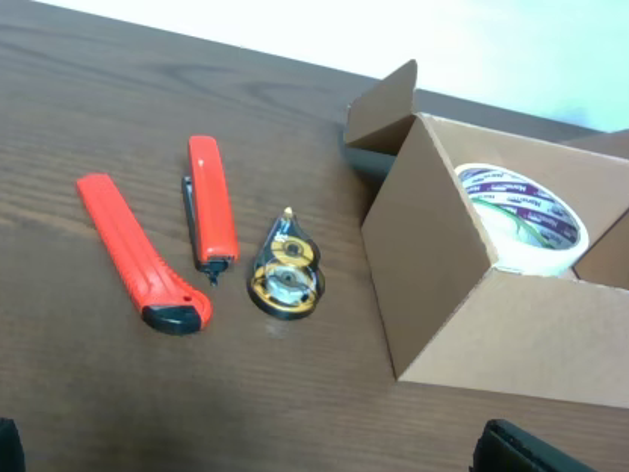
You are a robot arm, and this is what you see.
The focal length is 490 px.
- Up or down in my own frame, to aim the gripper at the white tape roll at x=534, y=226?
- Down
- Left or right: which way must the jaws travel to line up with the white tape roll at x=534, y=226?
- Right
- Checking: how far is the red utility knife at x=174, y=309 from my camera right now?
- Approximately 26.5 centimetres
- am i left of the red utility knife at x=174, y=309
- No
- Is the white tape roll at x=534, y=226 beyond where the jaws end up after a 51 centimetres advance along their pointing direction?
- No
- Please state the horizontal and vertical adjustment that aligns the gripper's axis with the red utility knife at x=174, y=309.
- Left by 3.7 centimetres; down by 6.2 centimetres
